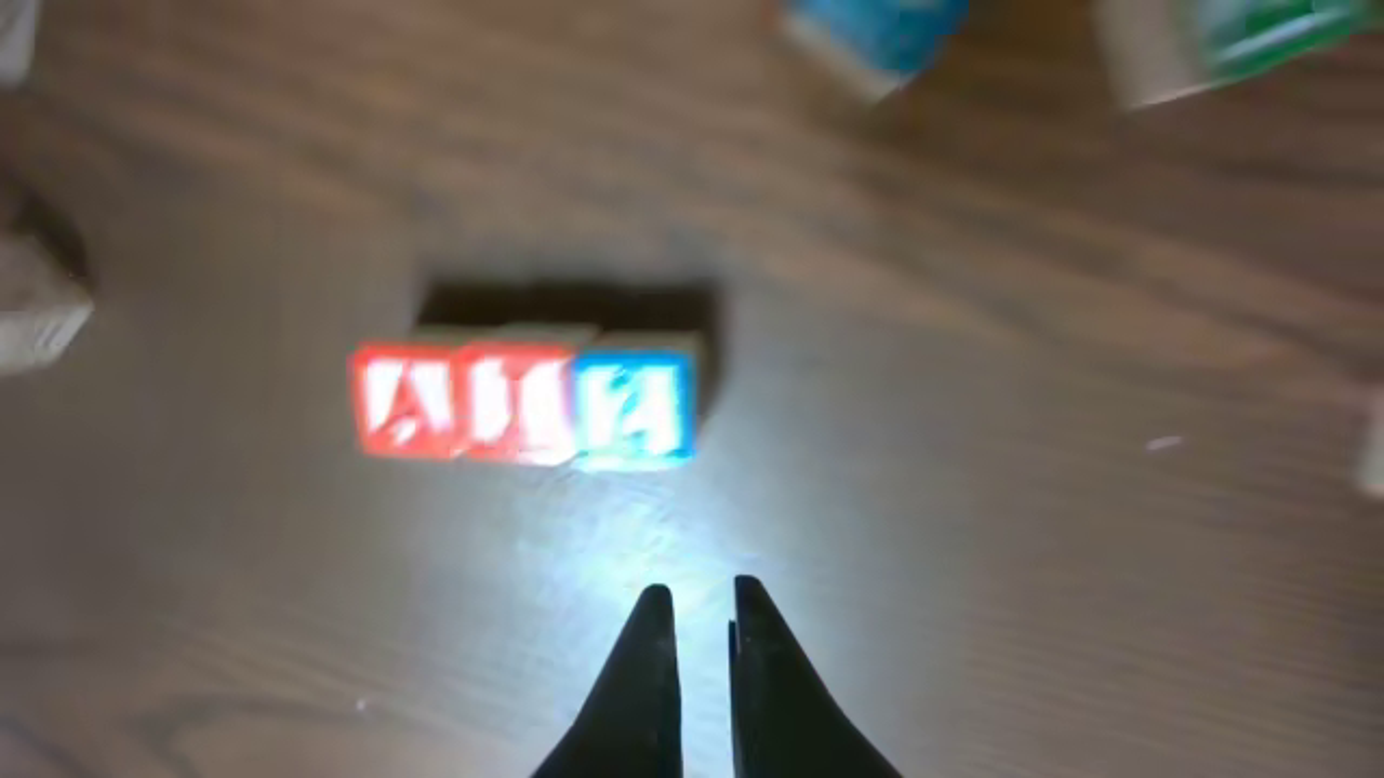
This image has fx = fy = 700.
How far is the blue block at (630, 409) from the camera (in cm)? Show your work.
Actual size ≈ 3.1 cm
Edges: (574, 409), (695, 409)
Size in the image = 695 - 574 = 121 px
Distance from the camera = focal length × actual size / size in the image = 700 × 3.1 / 121 = 17.9 cm
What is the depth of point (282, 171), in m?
0.205
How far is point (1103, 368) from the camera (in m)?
0.185
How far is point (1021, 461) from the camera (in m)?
0.194
